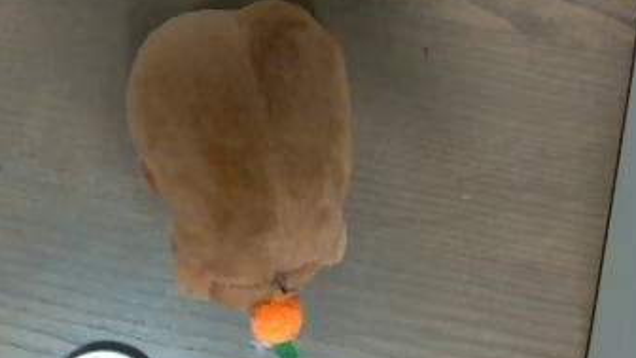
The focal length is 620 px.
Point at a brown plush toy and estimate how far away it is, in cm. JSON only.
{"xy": [237, 74], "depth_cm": 19.7}
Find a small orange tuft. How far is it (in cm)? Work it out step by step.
Position in the image: (279, 311)
Edge pixels: (253, 325), (301, 314)
Apparent span = √((301 − 253)² + (325 − 314)²) = 49 px
Real span ≈ 1.9 cm
Depth = focal length × real span / apparent span = 620 × 1.9 / 49 = 24.0 cm
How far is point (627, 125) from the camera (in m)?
0.300
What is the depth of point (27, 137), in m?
0.271
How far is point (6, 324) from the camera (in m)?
0.270
